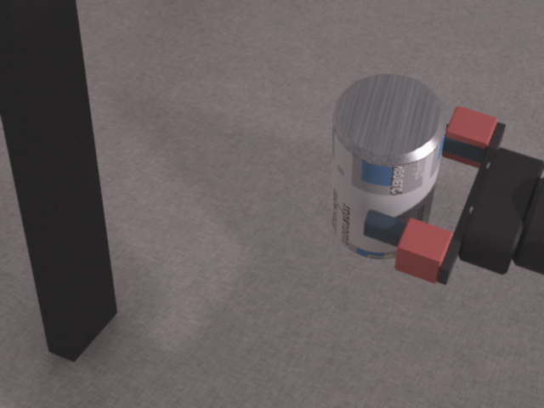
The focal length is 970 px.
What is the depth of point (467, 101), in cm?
229.3
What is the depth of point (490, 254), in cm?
57.1
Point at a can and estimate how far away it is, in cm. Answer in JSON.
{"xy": [384, 156], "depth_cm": 54.7}
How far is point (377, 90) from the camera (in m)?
0.570
